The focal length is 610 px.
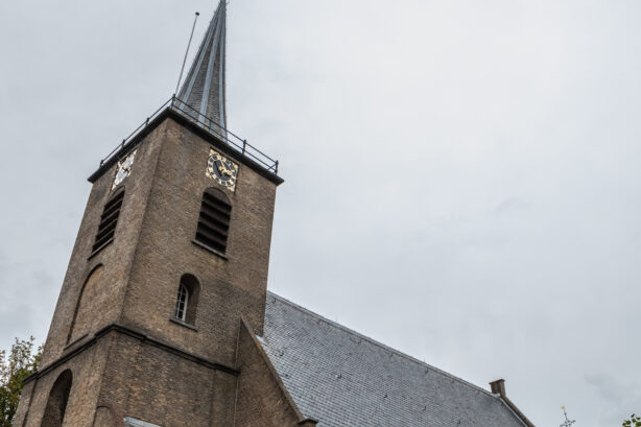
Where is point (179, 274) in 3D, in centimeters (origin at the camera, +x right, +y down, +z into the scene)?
(-449, 193, 1962)

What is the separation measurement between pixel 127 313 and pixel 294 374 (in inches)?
211

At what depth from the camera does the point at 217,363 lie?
62.0 ft

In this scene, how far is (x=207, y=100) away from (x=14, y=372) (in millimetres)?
16313

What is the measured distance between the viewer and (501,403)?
30673 millimetres

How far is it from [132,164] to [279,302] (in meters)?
7.46

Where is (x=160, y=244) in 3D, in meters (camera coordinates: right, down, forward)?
(-5.06, 0.99, 19.58)

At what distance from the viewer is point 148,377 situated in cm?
1715

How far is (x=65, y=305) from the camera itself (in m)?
21.2

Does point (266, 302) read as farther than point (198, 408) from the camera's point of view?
Yes

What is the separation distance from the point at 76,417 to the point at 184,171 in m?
8.79

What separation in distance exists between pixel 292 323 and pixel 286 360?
3.10 m

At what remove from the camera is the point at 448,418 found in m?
24.0

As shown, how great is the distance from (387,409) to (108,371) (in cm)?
958

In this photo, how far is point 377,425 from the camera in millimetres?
19421

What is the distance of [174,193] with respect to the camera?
20.9 metres

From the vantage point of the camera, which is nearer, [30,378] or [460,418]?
[30,378]

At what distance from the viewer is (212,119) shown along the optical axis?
26308mm

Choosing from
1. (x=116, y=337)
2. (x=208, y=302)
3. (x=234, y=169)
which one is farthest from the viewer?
(x=234, y=169)

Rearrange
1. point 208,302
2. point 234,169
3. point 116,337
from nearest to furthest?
1. point 116,337
2. point 208,302
3. point 234,169

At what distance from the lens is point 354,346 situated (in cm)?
2464

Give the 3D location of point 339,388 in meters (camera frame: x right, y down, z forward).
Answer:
(0.64, 5.84, 20.23)
